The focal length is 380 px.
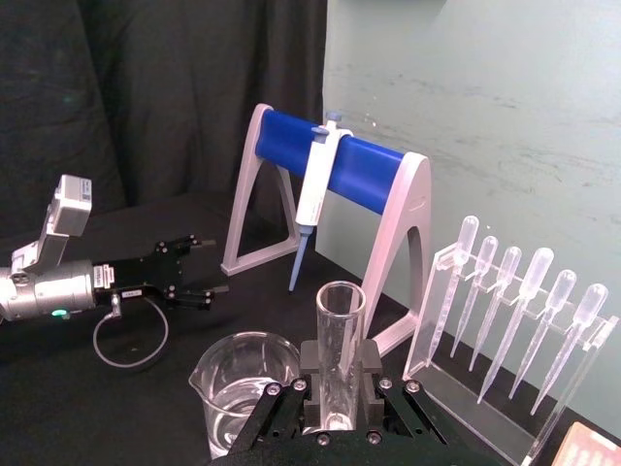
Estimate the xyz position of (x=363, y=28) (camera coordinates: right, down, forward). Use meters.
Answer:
(0.119, -0.457, 0.845)

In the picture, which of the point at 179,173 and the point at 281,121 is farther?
the point at 179,173

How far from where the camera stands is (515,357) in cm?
76.3

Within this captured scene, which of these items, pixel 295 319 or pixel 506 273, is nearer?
pixel 506 273

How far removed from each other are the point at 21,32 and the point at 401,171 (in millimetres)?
649

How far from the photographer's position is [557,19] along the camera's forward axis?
590 millimetres

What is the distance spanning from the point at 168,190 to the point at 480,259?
74.8 cm

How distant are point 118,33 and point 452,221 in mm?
762

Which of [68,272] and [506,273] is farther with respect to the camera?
[68,272]

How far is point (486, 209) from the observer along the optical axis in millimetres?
763

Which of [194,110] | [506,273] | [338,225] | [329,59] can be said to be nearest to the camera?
[506,273]

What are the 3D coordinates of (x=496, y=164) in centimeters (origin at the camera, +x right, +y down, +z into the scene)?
(35.5, -13.2, 72.3)

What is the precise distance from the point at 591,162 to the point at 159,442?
2.394 feet

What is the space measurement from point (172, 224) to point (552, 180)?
2.394 feet

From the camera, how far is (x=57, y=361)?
0.47 metres

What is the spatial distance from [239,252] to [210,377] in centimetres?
38.4

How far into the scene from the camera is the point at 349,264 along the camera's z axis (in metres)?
1.12

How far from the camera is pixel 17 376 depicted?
1.485 ft

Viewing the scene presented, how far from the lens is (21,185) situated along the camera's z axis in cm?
69.5

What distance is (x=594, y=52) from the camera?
0.57m

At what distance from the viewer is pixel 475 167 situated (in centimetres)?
75.2

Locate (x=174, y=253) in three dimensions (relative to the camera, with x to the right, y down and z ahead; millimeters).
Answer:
(-174, 26, 489)

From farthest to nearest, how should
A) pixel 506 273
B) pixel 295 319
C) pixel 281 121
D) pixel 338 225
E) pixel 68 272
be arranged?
pixel 338 225, pixel 295 319, pixel 281 121, pixel 68 272, pixel 506 273
